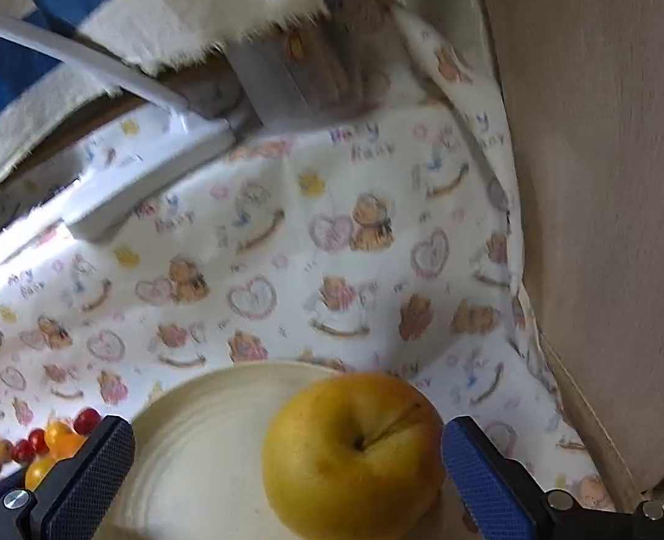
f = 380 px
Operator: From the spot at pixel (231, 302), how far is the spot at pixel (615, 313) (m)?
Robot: Around 0.249 metres, point to point.
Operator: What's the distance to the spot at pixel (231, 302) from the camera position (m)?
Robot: Close to 0.266 metres.
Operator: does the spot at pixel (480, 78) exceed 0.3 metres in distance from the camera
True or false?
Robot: False.
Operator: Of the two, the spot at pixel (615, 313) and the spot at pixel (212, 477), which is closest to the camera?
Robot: The spot at pixel (615, 313) is closer.
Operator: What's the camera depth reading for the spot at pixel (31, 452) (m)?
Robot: It's roughly 0.236 metres from the lens.
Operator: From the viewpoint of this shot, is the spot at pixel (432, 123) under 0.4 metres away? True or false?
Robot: True.
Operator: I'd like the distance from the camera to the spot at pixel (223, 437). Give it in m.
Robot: The camera is 0.226 metres from the spot at pixel (223, 437).
